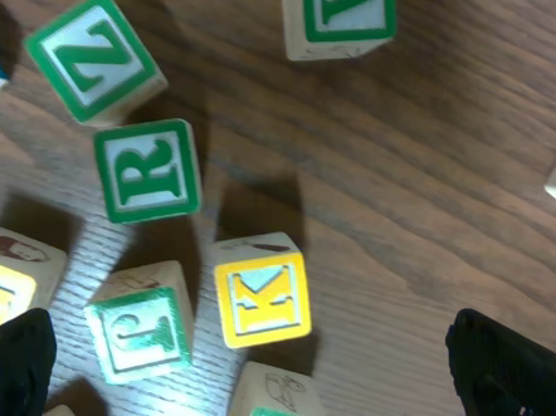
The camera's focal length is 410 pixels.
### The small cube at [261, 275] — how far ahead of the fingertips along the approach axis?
about 3.9 cm

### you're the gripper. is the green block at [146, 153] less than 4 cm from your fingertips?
no

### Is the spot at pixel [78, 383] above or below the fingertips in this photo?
below

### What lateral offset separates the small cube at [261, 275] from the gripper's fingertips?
0.5 cm right

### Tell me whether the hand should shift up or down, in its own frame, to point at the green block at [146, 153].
up

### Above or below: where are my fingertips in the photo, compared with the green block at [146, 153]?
below

